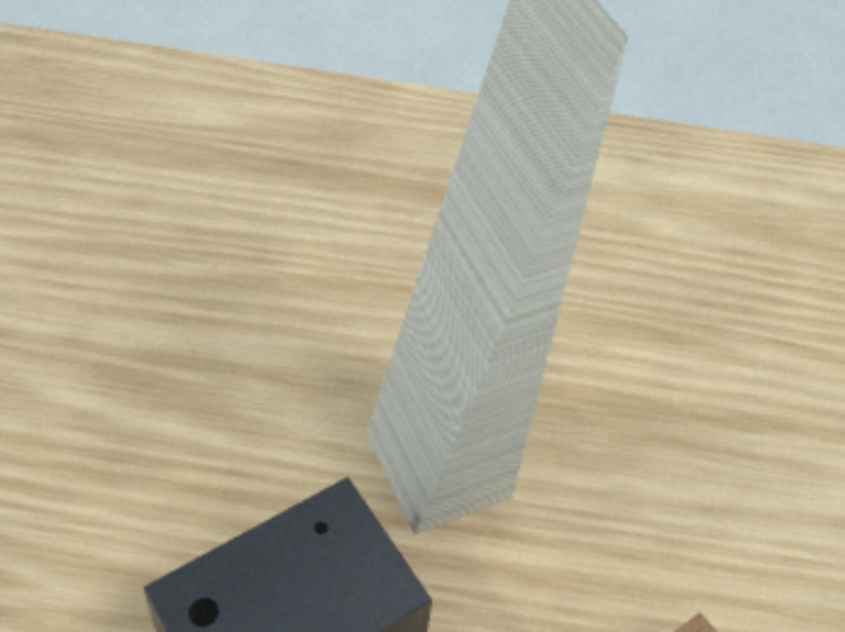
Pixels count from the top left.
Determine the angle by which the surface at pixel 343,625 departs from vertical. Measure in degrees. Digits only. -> 90
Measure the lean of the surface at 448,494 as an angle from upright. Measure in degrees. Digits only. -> 0
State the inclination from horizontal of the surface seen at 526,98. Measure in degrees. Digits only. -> 79
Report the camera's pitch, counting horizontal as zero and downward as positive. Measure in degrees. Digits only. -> 52
